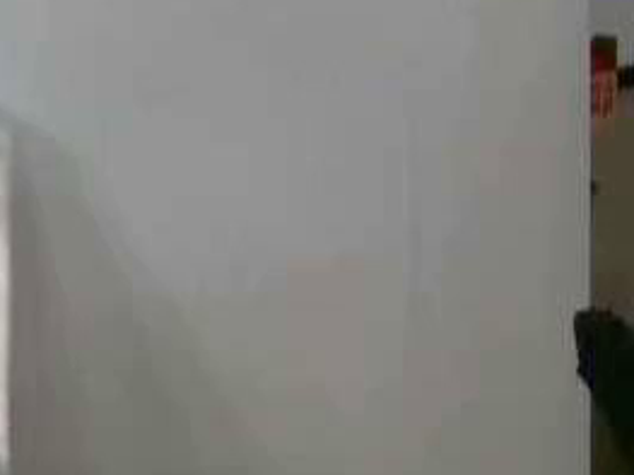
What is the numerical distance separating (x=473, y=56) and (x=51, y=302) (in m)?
0.298

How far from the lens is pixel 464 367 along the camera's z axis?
574 mm

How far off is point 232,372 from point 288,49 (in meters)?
0.165

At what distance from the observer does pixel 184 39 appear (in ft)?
1.609

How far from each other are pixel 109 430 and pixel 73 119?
0.162m

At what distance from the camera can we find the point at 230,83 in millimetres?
501

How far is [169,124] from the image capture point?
49.7 centimetres

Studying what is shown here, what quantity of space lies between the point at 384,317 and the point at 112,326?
0.186m

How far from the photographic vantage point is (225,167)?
51.0 cm

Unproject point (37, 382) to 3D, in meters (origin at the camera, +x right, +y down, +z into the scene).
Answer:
(-0.189, 0.073, 0.504)

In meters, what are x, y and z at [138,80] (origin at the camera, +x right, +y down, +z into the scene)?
(-0.113, -0.074, 0.488)

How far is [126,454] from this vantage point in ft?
1.731

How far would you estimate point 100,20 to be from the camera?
47.6 cm

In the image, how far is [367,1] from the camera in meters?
0.513

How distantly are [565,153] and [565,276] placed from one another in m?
0.064

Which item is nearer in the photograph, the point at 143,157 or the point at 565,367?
the point at 143,157

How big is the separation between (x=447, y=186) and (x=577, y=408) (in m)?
0.163

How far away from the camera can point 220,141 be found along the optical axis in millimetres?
506

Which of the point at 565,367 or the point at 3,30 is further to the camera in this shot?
the point at 565,367

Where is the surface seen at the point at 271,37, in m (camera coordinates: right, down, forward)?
(-0.031, -0.094, 0.503)
